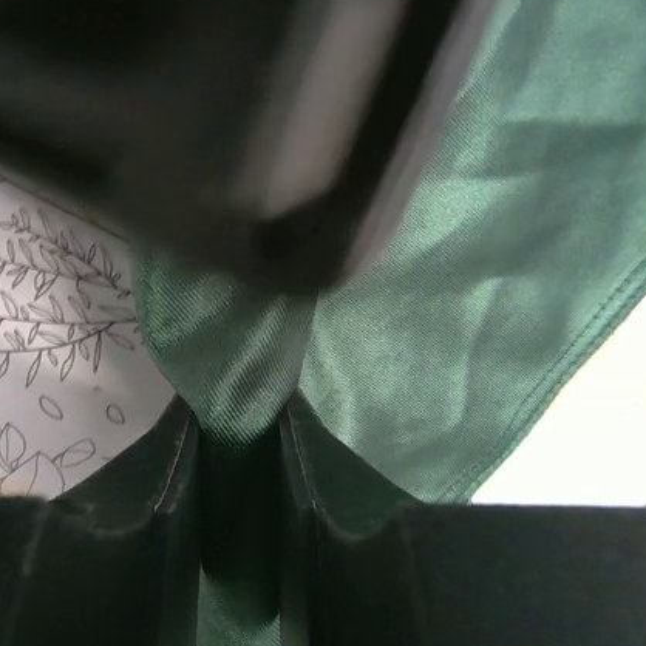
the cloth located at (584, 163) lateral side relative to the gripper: Right
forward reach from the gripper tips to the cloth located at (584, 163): 48 mm
